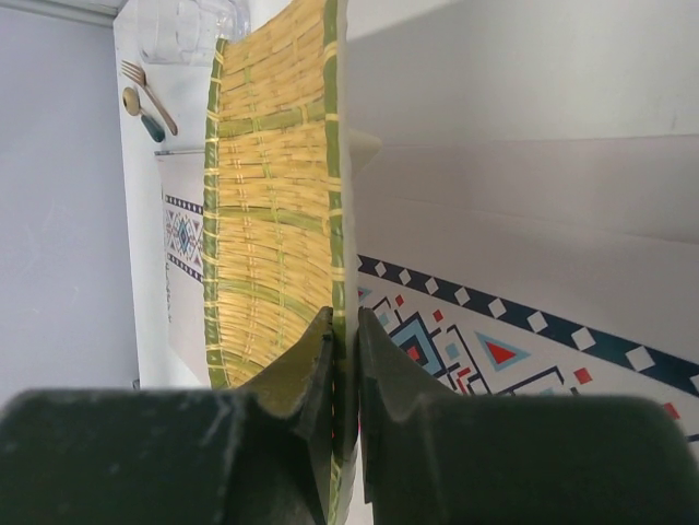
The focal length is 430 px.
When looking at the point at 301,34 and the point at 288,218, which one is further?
the point at 288,218

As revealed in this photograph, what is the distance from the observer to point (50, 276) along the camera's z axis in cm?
79.7

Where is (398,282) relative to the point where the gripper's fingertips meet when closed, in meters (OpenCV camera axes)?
(0.026, -0.009, 0.077)

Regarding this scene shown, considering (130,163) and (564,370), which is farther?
(130,163)

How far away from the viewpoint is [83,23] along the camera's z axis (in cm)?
74.9

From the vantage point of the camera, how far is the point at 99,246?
0.836 m

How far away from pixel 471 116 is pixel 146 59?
0.272 m

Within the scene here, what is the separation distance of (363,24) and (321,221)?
0.428 feet

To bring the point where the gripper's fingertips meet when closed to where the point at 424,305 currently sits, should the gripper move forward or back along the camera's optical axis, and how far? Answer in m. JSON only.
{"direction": "forward", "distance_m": 0.065}

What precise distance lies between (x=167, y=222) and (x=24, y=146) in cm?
39.5

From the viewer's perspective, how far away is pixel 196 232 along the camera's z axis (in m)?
0.477

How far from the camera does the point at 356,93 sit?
0.239 metres

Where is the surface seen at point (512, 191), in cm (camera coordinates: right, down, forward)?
(6.4, -2.9, 16.9)

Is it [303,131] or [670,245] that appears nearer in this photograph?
[670,245]

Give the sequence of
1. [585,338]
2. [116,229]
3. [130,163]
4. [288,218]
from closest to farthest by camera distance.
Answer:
[585,338] → [288,218] → [130,163] → [116,229]

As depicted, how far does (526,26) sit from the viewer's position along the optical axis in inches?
6.21

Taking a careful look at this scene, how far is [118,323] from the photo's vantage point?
0.886 metres

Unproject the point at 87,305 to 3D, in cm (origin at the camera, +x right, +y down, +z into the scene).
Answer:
(-52.7, 8.0, 84.5)

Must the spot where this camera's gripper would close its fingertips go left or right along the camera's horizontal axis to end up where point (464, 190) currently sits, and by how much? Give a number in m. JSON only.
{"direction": "right", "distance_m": 0.052}

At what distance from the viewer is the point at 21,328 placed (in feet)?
2.577

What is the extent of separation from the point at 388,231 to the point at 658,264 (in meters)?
0.124

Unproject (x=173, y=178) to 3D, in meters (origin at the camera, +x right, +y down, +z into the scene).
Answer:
(-0.222, -0.108, 0.528)

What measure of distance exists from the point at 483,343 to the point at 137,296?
0.752 metres

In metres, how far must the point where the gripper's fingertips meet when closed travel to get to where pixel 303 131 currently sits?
0.072

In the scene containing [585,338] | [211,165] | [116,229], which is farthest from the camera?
[116,229]

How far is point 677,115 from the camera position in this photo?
0.125m

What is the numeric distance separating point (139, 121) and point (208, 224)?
0.502 meters
